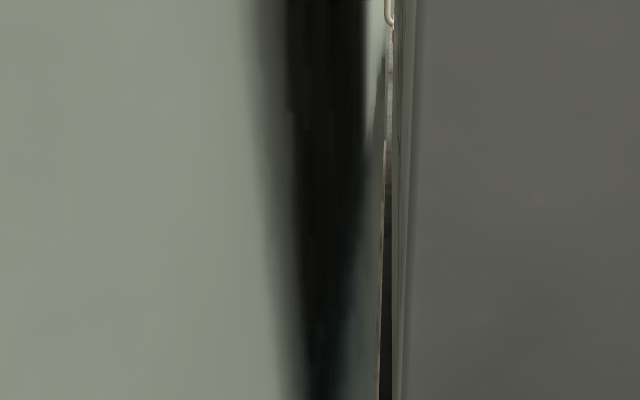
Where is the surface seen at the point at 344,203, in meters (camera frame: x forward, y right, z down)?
(0.247, 0.013, 0.002)

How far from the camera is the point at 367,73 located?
1.569 ft

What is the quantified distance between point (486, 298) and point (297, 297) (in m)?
0.053

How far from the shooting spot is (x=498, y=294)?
7.9 centimetres

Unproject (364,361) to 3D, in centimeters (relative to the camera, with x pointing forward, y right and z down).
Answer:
(54.0, 5.0, 18.2)

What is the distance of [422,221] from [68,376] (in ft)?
0.178

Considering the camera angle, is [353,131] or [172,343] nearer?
[172,343]

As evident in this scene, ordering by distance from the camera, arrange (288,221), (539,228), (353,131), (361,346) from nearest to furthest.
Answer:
1. (539,228)
2. (288,221)
3. (353,131)
4. (361,346)

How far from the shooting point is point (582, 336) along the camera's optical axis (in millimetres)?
80

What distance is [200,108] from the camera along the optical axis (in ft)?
0.183

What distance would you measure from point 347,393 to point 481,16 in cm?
27.1

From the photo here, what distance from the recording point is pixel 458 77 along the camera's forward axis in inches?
2.57

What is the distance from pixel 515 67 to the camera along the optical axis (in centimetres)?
6.4

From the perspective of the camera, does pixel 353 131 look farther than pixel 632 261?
Yes

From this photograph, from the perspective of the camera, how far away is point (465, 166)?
0.070 metres

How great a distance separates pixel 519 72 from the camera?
0.210 ft

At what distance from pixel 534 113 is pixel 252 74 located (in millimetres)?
43

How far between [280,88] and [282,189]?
2.1 cm

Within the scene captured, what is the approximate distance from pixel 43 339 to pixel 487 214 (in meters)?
0.061

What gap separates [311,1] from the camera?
0.132m

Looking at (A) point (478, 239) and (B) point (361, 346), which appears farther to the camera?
(B) point (361, 346)

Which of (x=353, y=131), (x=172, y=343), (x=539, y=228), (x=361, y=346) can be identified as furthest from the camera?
(x=361, y=346)

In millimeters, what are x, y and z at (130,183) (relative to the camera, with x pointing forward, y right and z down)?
(41, -16, -1)
